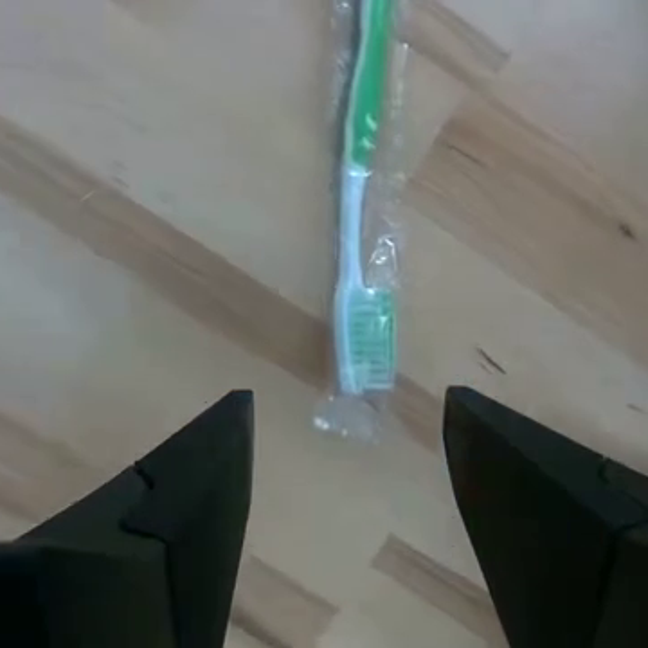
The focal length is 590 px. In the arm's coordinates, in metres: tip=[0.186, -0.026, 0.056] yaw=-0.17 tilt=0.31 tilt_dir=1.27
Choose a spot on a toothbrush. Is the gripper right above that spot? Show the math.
Toothbrush: pixel (362, 305)
Spot straight below the gripper: (331, 374)
Offset right in the image ≈ 0.010 m
Offset up in the image ≈ 0.021 m
Image right, in the arm's axes = (cos(yaw), sin(yaw)) = (cos(-0.17), sin(-0.17)) = (0.986, -0.169)
Image up, in the arm's axes = (-sin(yaw), cos(yaw)) = (0.169, 0.986)
Move = offset right × image right + offset up × image up = 0.010 × (0.986, -0.169) + 0.021 × (0.169, 0.986) = (0.013, 0.019) m
Goal = tip + move = (0.186, -0.026) + (0.013, 0.019) = (0.199, -0.007) m
Distance to move = √(0.013² + 0.019²) = 0.023 m
Lined up (within 0.02 m)? 0.023 ≥ 0.02, so no
